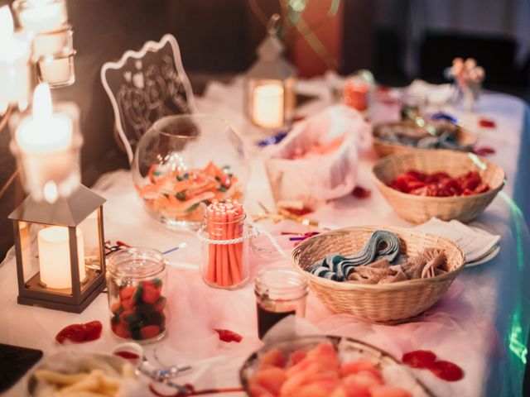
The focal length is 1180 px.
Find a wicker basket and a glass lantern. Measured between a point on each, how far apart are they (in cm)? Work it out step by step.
Wicker basket: at (380, 294), depth: about 159.8 cm
Glass lantern: at (60, 250), depth: about 166.7 cm
Offset in the image plane: about 44.7 cm
Depth offset = 166.7 - 159.8 = 6.9 cm
Straight-line distance = sqrt(offset in the image plane^2 + depth offset^2) = sqrt(44.7^2 + 6.9^2) = 45.2 cm
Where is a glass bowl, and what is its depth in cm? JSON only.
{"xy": [189, 168], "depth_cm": 197.7}
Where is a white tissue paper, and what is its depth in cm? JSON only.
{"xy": [318, 167], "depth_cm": 202.9}
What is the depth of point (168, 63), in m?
2.30
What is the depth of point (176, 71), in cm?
233.9
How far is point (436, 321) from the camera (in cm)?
166.2
